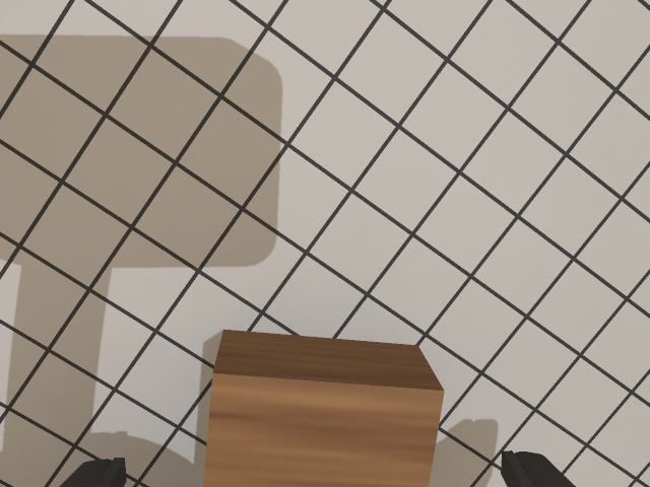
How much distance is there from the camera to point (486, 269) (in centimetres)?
13.0

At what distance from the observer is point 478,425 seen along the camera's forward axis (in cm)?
13.7

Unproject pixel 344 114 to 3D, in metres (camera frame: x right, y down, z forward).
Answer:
(0.004, -0.025, 0.121)

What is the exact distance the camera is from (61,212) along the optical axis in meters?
0.121

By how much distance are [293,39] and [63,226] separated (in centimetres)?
5.6

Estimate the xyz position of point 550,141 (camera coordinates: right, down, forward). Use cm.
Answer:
(4.5, -2.0, 12.5)

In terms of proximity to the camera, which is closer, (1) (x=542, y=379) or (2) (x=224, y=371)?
(2) (x=224, y=371)

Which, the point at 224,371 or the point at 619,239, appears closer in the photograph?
the point at 224,371

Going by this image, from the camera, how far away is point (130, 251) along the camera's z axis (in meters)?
0.123

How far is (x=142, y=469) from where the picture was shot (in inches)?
5.26

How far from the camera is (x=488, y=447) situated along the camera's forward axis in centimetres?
13.9

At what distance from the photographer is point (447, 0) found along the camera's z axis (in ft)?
0.386

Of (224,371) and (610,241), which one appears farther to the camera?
(610,241)

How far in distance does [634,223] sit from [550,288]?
21 millimetres

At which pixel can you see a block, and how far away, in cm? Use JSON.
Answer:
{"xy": [320, 413], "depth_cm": 11.0}

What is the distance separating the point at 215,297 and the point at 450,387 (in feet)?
0.174

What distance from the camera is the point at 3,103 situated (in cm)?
11.6
